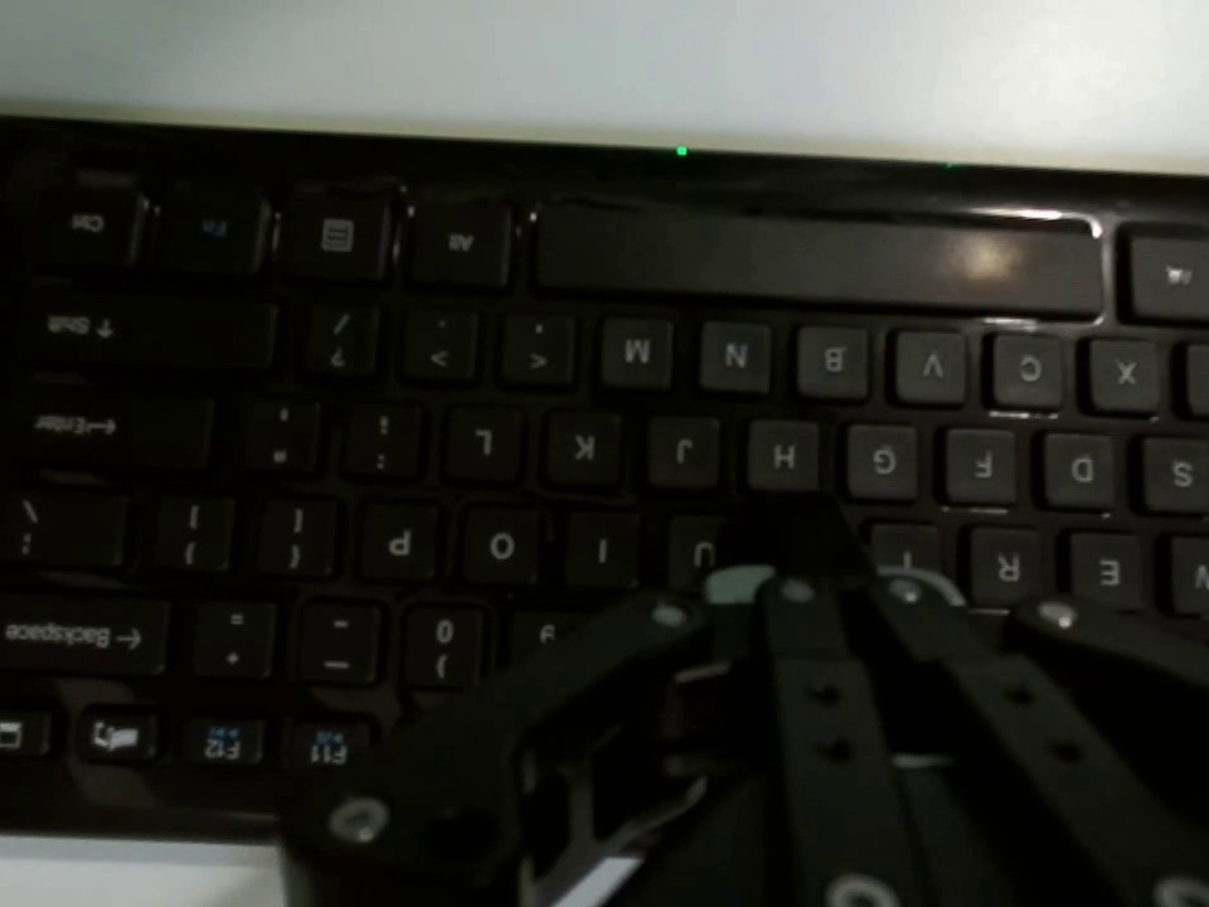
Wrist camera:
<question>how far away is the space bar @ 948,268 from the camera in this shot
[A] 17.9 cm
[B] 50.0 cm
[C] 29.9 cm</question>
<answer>[A] 17.9 cm</answer>
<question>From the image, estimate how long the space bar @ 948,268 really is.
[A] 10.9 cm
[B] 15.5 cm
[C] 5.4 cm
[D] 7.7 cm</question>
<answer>[A] 10.9 cm</answer>
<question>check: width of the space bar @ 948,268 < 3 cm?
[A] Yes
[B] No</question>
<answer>[A] Yes</answer>
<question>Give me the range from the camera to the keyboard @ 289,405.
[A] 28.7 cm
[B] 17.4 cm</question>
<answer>[B] 17.4 cm</answer>
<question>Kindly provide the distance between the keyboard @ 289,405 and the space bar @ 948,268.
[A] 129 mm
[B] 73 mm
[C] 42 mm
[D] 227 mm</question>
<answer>[A] 129 mm</answer>
